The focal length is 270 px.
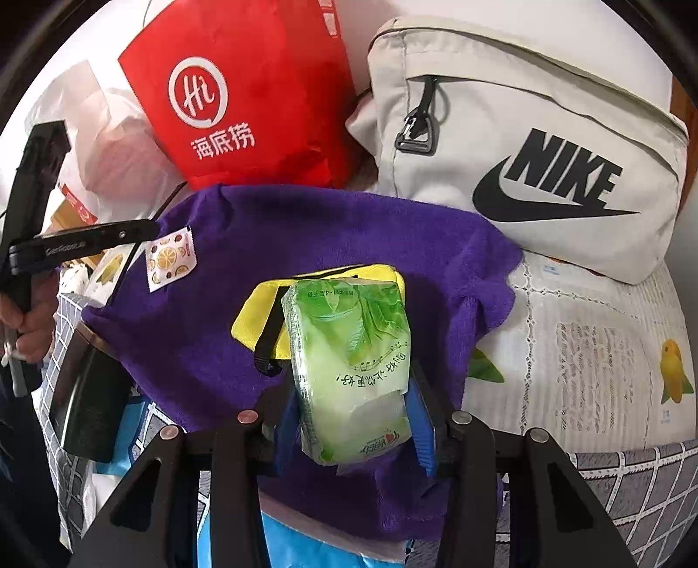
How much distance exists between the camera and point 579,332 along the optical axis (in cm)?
14.5

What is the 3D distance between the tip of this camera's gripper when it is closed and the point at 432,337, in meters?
0.053

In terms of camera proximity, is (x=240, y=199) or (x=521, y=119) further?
(x=240, y=199)

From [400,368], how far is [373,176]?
23.9 centimetres

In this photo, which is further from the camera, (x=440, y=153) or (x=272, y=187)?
(x=272, y=187)

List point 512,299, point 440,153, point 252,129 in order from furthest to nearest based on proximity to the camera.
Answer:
point 252,129 > point 440,153 > point 512,299

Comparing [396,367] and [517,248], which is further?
[517,248]

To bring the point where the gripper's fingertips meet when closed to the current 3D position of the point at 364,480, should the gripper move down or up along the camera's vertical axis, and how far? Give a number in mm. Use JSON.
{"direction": "down", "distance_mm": 55}

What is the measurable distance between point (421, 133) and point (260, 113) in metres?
0.142

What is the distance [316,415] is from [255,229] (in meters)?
0.216

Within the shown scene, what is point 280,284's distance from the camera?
0.603ft

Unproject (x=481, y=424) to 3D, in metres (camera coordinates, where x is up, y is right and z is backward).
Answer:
(-0.040, 0.040, -0.071)

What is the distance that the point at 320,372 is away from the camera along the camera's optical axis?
9.7 centimetres

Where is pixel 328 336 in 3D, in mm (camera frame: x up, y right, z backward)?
(-15, -10, -100)

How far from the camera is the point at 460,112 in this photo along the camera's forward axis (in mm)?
142

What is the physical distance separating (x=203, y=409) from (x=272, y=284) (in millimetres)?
103

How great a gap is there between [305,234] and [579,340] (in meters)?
0.244

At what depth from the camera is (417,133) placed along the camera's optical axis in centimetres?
16.8

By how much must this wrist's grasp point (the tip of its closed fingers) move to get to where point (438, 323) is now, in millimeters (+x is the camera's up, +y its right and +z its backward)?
(21, 49, -26)

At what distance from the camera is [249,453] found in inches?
2.46

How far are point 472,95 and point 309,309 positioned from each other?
175 millimetres

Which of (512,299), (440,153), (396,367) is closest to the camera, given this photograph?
(396,367)

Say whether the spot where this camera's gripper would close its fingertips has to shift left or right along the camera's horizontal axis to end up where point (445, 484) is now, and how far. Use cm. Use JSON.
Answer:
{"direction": "right", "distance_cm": 3.8}

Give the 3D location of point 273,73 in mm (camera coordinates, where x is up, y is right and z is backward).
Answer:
(181, -66, -154)

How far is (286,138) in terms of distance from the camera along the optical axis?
0.685 feet

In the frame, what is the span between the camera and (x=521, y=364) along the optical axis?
14.5cm

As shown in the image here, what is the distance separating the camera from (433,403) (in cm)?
8.4
